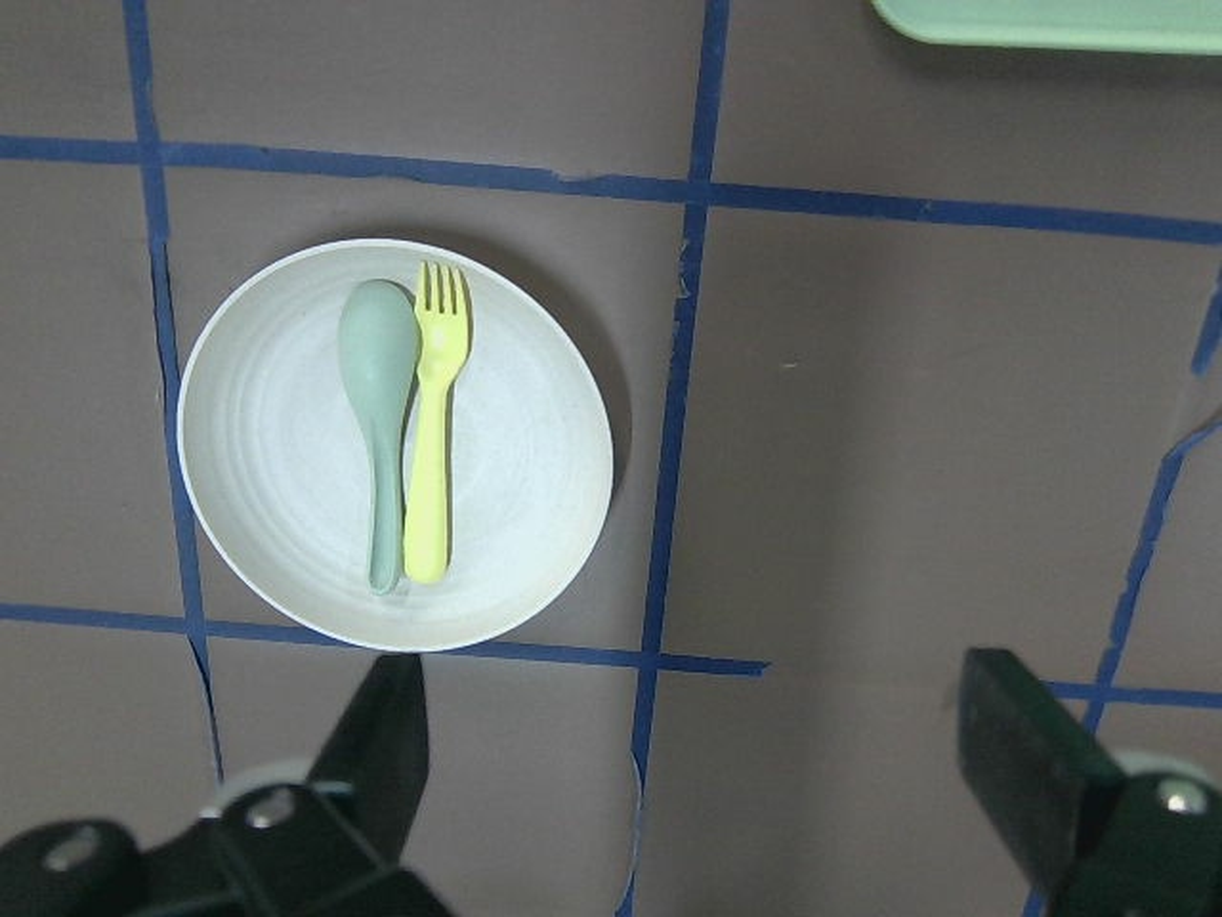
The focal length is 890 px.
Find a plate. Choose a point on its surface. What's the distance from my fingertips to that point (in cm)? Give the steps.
Where the fingertips would meet: pixel (690, 672), depth ≈ 15.9 cm
Plate: pixel (273, 459), depth ≈ 43.2 cm
Ahead = object depth - fingertip depth = 43.2 - 15.9 = 27.3 cm
Right of the fingertips ≈ -18.2 cm
Down from the fingertips ≈ -3.7 cm
Distance = sqrt(ahead^2 + right^2 + down^2) = sqrt(27.3^2 + (-18.2)^2 + (-3.7)^2) = 33.0 cm
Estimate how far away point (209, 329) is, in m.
0.39
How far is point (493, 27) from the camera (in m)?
0.37
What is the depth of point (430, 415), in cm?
41.4
